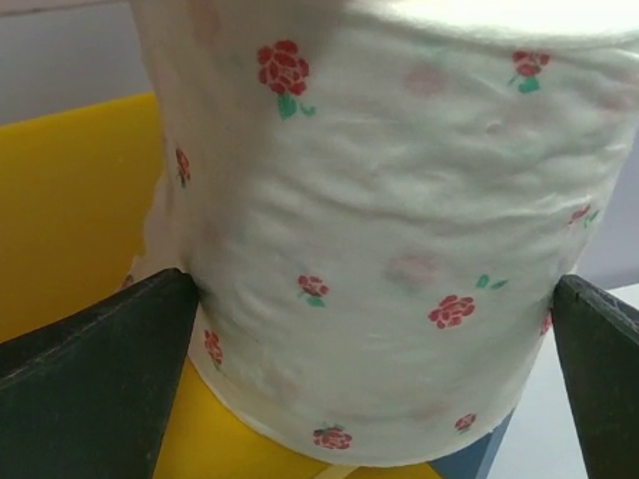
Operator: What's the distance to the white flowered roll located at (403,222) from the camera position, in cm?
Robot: 10.5 cm.
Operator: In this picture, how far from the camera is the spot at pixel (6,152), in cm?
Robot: 25.9 cm.
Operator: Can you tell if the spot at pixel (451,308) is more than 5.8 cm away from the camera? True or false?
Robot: True.
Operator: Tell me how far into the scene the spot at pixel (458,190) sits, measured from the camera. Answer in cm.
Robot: 10.2 cm.
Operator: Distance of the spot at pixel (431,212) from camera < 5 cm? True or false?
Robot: False.
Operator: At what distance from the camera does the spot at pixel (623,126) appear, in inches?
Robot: 4.2 in.
